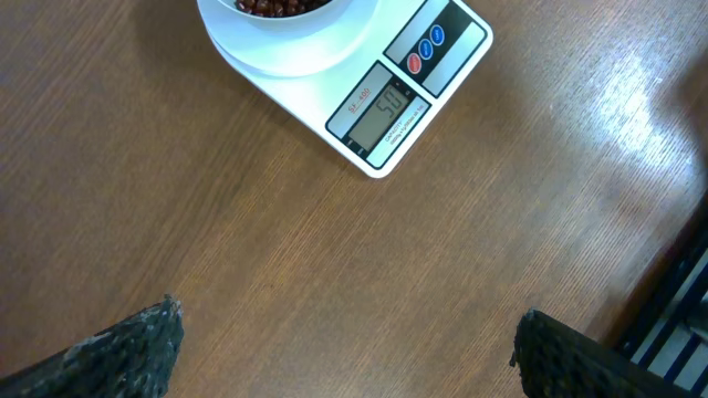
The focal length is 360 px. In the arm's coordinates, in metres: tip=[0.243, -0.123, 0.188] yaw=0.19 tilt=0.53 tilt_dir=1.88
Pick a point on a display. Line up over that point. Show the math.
Display: pixel (389, 105)
Going straight down, the gripper lands at: (368, 257)
Gap right in the image ≈ 0.016 m
Gap up in the image ≈ 0.120 m
Image right, in the arm's axes = (cos(yaw), sin(yaw)) = (cos(0.19), sin(0.19)) = (0.982, 0.189)
Image up, in the arm's axes = (-sin(yaw), cos(yaw)) = (-0.189, 0.982)
Move = gap right × image right + gap up × image up = 0.016 × (0.982, 0.189) + 0.120 × (-0.189, 0.982) = (-0.007, 0.121) m
New position = tip + move = (0.243, -0.123) + (-0.007, 0.121) = (0.236, -0.002) m
Length of the move = √((-0.007)² + 0.121²) = 0.121 m
Lined up before the move (within 0.02 m)? 0.121 ≥ 0.02, so no
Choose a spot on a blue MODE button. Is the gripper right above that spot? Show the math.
Blue MODE button: pixel (436, 31)
Going straight down, the gripper lands at: (368, 257)
Gap right in the image ≈ 0.053 m
Gap up in the image ≈ 0.179 m
Image right, in the arm's axes = (cos(yaw), sin(yaw)) = (cos(0.19), sin(0.19)) = (0.982, 0.189)
Image up, in the arm's axes = (-sin(yaw), cos(yaw)) = (-0.189, 0.982)
Move = gap right × image right + gap up × image up = 0.053 × (0.982, 0.189) + 0.179 × (-0.189, 0.982) = (0.018, 0.186) m
New position = tip + move = (0.243, -0.123) + (0.018, 0.186) = (0.261, 0.063) m
Length of the move = √(0.018² + 0.186²) = 0.187 m
Lined up (within 0.02 m)? 0.187 ≥ 0.02, so no
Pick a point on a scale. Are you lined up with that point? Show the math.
Scale: pixel (365, 73)
Going straight down, the gripper lands at: (368, 257)
Gap right in the image ≈ -0.003 m
Gap up in the image ≈ 0.144 m
Image right, in the arm's axes = (cos(yaw), sin(yaw)) = (cos(0.19), sin(0.19)) = (0.982, 0.189)
Image up, in the arm's axes = (-sin(yaw), cos(yaw)) = (-0.189, 0.982)
Move = gap right × image right + gap up × image up = -0.003 × (0.982, 0.189) + 0.144 × (-0.189, 0.982) = (-0.030, 0.141) m
New position = tip + move = (0.243, -0.123) + (-0.030, 0.141) = (0.213, 0.018) m
Length of the move = √((-0.030)² + 0.141²) = 0.144 m
Lined up (within 0.02 m)? 0.144 ≥ 0.02, so no
